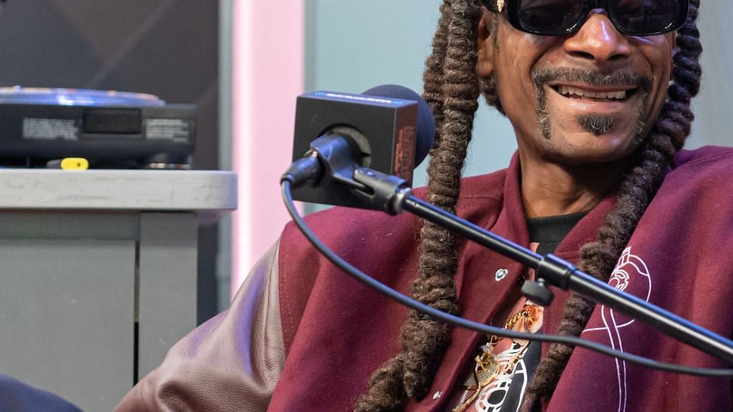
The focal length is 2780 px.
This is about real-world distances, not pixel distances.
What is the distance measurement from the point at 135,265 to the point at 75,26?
4.04 m

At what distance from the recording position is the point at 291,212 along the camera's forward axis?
7.83ft

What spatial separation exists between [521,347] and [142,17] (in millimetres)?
4714

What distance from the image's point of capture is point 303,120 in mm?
2582

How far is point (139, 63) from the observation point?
811cm

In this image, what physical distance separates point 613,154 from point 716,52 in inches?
113

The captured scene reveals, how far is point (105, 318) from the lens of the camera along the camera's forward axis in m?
4.16

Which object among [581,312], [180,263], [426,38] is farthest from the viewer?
[426,38]

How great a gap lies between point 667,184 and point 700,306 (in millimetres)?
374

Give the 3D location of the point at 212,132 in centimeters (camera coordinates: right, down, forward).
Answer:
(-44, -21, 799)

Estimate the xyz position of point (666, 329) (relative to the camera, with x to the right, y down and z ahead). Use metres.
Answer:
(0.25, 0.10, 2.28)

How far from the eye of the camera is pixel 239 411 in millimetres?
3701

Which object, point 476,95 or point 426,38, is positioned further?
point 426,38

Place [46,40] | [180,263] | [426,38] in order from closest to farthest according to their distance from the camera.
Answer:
[180,263], [426,38], [46,40]

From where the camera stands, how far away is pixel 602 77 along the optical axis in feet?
11.9

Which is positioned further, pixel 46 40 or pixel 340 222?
pixel 46 40

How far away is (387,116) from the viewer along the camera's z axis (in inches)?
98.7

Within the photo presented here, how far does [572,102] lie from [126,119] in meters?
1.01

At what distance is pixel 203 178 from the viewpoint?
415 cm

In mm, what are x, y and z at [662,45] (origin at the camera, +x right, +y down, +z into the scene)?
(394, -214, 3697)

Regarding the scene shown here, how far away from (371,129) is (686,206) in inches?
38.8

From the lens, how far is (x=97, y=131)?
4436 mm
